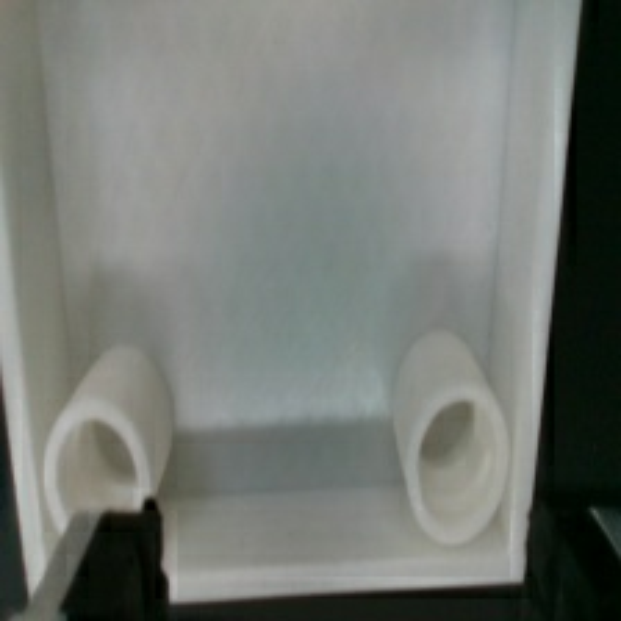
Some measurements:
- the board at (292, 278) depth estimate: 155 millimeters
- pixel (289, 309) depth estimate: 157 millimeters
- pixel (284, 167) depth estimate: 148 millimeters
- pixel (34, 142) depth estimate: 137 millimeters
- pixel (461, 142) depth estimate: 147 millimeters
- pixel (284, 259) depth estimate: 154 millimeters
